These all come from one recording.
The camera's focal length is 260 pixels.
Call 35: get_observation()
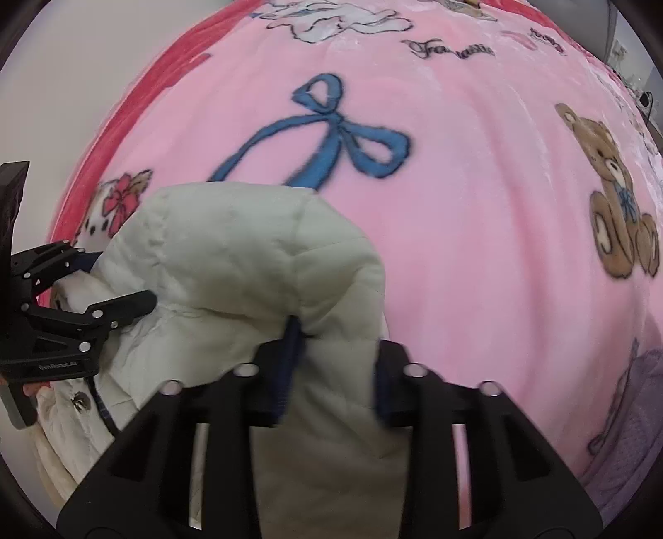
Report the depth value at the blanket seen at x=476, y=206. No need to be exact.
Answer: I'd estimate 0.14 m.
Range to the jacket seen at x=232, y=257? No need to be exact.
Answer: 0.12 m.
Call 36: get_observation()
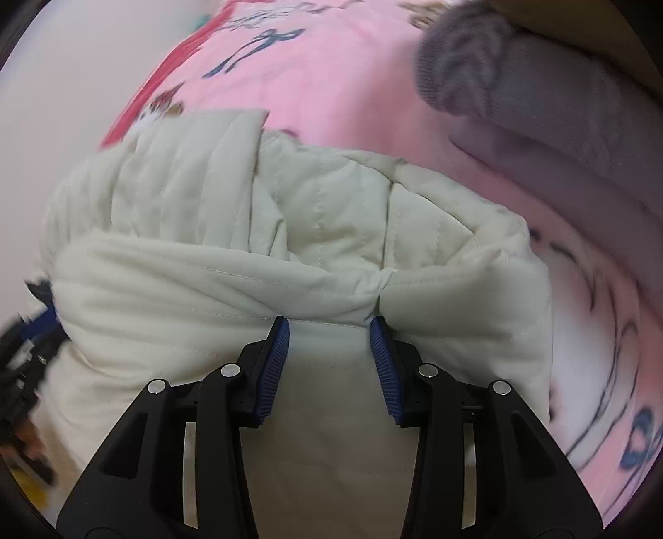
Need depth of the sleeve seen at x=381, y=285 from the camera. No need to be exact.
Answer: Looks like 0.11 m.
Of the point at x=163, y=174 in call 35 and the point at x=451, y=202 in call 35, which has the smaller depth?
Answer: The nearer one is the point at x=451, y=202 in call 35.
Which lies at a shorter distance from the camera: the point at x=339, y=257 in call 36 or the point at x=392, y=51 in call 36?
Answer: The point at x=339, y=257 in call 36.
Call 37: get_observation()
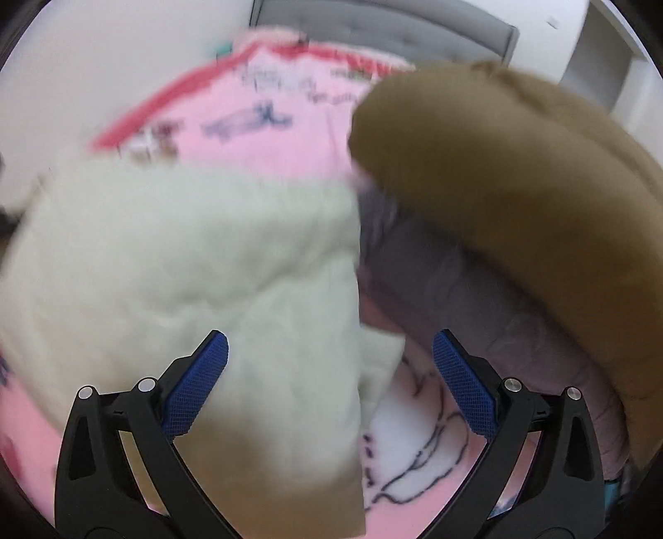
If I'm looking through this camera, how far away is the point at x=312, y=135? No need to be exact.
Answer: Estimated at 0.44 m.
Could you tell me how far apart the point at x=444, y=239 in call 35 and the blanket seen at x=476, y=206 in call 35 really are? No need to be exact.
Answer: roughly 0.04 m
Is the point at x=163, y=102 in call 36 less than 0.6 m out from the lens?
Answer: yep
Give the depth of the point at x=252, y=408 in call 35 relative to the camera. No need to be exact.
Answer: It's 0.06 m away.
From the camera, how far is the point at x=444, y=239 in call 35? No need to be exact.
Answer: The point at x=444, y=239 in call 35 sits about 0.14 m away.
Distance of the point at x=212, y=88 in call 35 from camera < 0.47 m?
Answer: yep
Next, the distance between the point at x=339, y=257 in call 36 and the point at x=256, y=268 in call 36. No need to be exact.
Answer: About 0.04 m.
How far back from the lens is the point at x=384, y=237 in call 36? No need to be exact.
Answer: Looks like 0.12 m.
